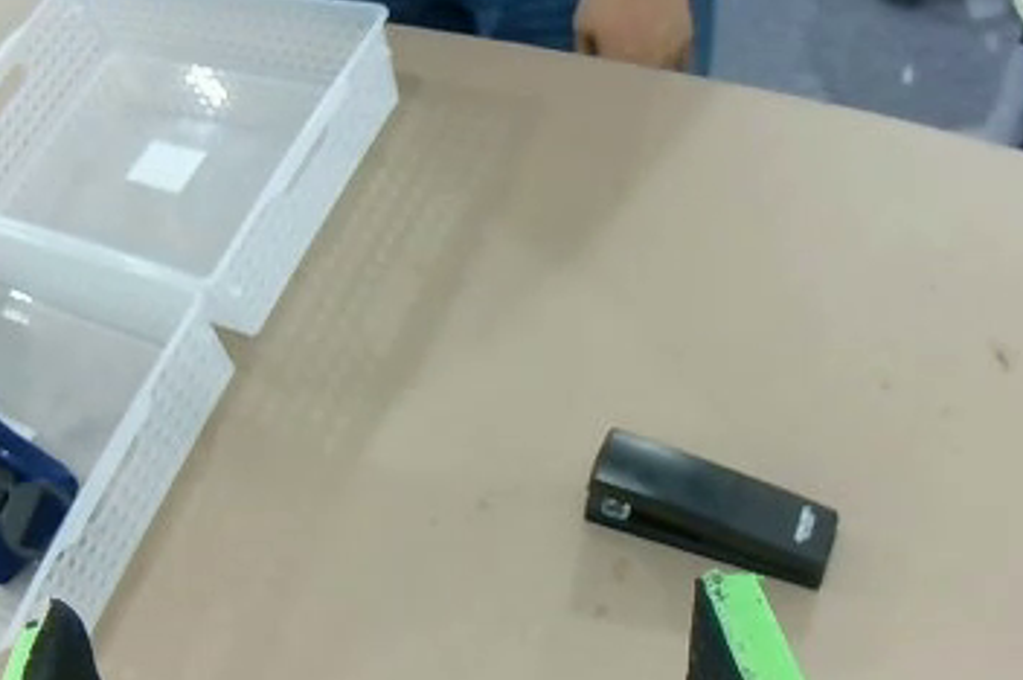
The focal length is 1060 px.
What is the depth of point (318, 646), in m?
0.503
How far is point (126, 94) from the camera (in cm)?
72.9
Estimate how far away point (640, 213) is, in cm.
59.1
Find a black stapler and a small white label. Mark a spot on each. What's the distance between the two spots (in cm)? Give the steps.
Black stapler: at (655, 489), depth ≈ 45.7 cm
Small white label: at (164, 167), depth ≈ 68.1 cm
Gap in the image plane ≈ 34.9 cm
Depth gap = 68.1 - 45.7 = 22.4 cm
Total distance = sqrt(gap in the image plane^2 + depth gap^2) = sqrt(34.9^2 + 22.4^2) = 41.5 cm
